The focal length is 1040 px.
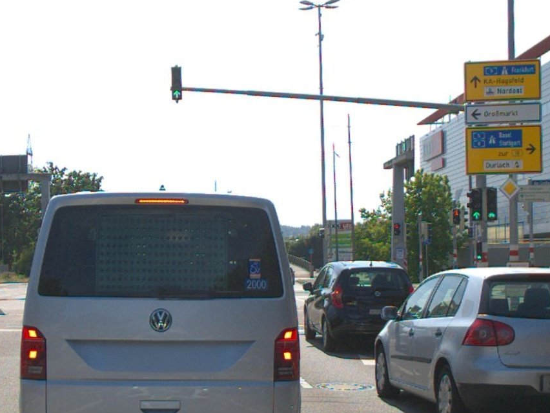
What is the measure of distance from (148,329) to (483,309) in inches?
161

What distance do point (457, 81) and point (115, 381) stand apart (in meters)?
22.8

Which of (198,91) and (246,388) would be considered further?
(198,91)

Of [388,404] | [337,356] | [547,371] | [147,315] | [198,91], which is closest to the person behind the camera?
[147,315]

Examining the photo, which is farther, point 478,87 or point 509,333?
point 478,87

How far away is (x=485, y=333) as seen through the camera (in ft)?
30.5

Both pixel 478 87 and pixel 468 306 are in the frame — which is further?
pixel 478 87

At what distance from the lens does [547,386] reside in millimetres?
9098

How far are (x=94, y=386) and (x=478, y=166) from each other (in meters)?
22.6

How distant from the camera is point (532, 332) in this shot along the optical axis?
916cm

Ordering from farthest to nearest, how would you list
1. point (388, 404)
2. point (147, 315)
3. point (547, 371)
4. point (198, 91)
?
point (198, 91), point (388, 404), point (547, 371), point (147, 315)

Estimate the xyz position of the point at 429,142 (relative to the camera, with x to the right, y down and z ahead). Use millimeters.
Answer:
(4082, -1606, 28179)

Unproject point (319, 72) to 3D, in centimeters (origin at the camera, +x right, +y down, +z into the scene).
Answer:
(229, -665, 5519)

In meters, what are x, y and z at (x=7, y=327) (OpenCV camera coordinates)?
(-6.16, 2.64, 23.57)

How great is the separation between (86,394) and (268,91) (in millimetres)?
21644

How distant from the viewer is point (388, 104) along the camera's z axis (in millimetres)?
27946

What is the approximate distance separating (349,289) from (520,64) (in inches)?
481

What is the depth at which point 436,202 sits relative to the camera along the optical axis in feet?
246

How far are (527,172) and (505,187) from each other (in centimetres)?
66

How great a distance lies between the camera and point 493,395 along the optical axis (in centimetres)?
914

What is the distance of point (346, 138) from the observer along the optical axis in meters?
76.0

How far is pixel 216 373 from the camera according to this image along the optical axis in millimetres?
6400

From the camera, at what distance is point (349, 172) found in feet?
249
